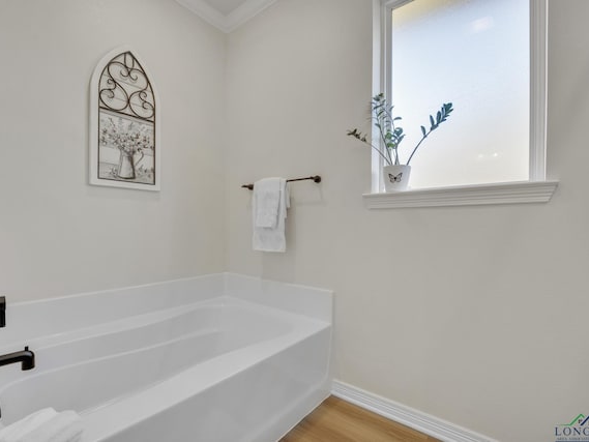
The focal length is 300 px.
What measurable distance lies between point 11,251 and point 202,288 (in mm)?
1094

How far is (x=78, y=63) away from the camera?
5.28 ft

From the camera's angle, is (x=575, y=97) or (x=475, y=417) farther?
(x=475, y=417)

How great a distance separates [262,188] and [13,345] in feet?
4.84

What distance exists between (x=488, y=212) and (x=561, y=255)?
288 millimetres

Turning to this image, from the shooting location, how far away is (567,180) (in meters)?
1.11

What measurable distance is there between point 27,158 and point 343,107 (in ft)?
5.42

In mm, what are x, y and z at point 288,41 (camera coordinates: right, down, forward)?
(-41, -1197, 1978)

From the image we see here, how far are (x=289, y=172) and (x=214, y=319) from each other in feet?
3.85

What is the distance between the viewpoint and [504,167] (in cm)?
131

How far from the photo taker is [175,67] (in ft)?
6.73

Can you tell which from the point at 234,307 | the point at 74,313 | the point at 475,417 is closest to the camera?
the point at 475,417

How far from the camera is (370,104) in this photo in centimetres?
162

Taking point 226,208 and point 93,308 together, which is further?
point 226,208

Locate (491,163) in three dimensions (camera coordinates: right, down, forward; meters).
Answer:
(0.90, -0.27, 1.35)

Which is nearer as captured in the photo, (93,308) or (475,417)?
(475,417)

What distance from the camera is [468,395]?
1.32m

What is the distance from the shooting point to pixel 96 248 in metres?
1.70

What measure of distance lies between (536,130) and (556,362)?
0.92 metres

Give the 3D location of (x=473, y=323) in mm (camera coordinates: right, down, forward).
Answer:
(796, 456, 1309)

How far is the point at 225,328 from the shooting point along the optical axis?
6.92 ft

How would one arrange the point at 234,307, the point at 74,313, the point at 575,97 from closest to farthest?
the point at 575,97 < the point at 74,313 < the point at 234,307

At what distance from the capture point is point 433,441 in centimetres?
135
